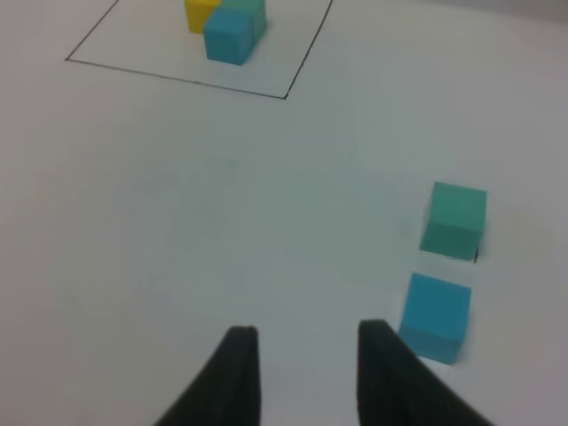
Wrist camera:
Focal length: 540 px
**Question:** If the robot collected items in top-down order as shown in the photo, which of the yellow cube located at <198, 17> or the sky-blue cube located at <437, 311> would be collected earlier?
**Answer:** the yellow cube

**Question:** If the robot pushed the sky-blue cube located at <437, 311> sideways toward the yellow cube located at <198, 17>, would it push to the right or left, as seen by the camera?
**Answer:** left

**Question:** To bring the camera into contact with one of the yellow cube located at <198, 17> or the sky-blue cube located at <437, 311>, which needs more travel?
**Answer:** the yellow cube

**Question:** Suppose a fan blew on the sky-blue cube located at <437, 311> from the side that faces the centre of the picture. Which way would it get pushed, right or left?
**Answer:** right

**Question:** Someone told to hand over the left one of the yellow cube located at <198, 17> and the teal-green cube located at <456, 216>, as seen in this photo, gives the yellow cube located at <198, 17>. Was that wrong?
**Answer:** no

